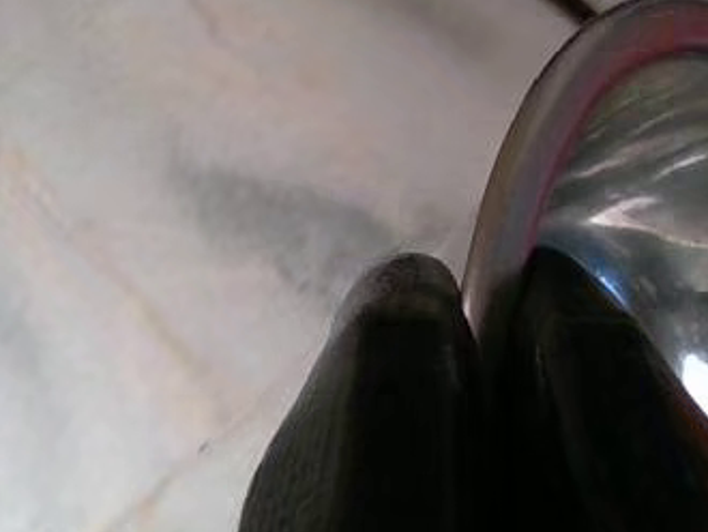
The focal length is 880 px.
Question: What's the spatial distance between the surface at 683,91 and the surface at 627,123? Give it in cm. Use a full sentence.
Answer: The distance separating the surface at 683,91 and the surface at 627,123 is roughly 1.2 cm.

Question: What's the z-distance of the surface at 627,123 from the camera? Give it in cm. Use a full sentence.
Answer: Looking through the camera, the surface at 627,123 is about 13.8 cm away.

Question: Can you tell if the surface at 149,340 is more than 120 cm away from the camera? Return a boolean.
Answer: False

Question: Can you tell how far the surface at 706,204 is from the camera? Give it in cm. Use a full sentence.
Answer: The camera is separated from the surface at 706,204 by 15.8 cm.

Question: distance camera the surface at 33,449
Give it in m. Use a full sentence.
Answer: Seen from the camera, the surface at 33,449 lies at a depth of 0.679 m.

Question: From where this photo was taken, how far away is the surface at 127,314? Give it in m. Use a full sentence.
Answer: In camera coordinates, the surface at 127,314 has a depth of 0.689 m.

